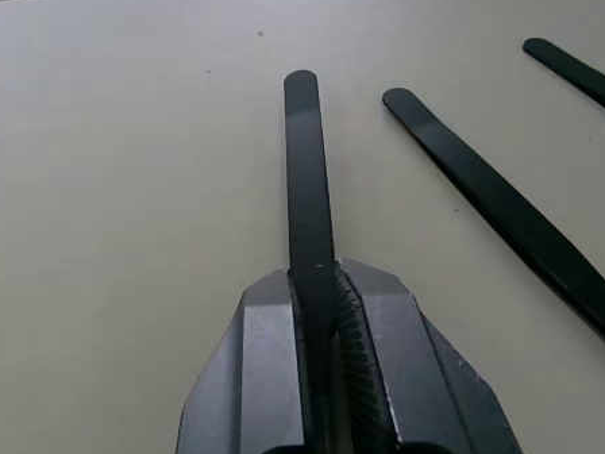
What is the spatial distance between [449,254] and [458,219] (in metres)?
0.01

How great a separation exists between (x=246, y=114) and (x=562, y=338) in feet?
0.30

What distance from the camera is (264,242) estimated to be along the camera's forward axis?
0.380ft

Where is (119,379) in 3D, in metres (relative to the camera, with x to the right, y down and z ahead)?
(-0.034, 0.028, 0.095)

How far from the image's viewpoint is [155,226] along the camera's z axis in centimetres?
11.7

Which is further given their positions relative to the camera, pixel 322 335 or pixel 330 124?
pixel 330 124

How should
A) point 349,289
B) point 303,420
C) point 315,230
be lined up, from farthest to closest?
point 315,230 → point 349,289 → point 303,420

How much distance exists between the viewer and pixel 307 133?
0.440 ft

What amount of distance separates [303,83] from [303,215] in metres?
0.05

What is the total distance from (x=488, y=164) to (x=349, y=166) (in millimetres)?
33

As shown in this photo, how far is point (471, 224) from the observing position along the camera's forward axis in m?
0.12

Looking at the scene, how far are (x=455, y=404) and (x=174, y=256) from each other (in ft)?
0.22

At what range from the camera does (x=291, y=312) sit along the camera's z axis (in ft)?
0.25

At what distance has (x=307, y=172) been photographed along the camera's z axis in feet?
0.41

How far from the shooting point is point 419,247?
4.60 inches

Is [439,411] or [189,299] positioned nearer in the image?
[439,411]

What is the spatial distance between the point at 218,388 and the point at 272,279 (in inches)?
0.99

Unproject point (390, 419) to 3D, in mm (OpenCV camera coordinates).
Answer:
(10, 23, 63)

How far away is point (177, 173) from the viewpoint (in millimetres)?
128

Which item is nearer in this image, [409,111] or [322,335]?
[322,335]

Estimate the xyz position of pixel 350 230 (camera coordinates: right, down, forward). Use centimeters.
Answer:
(1.1, 0.1, 11.9)

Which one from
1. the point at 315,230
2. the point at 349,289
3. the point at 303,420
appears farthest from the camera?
the point at 315,230

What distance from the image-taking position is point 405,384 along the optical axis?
2.62 inches
